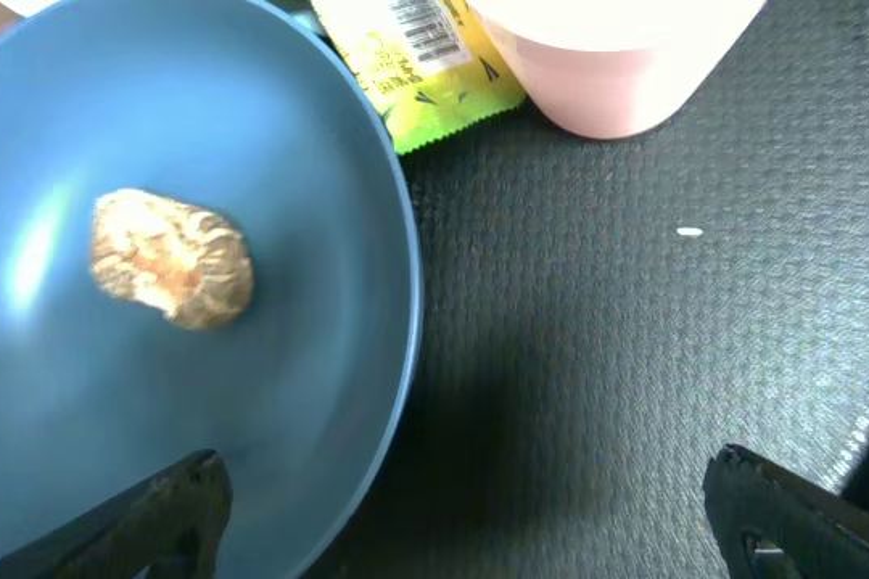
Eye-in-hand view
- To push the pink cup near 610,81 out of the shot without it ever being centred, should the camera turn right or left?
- left
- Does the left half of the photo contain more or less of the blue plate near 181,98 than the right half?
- more
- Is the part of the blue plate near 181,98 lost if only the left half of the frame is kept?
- no
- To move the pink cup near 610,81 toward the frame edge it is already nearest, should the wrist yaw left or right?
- left
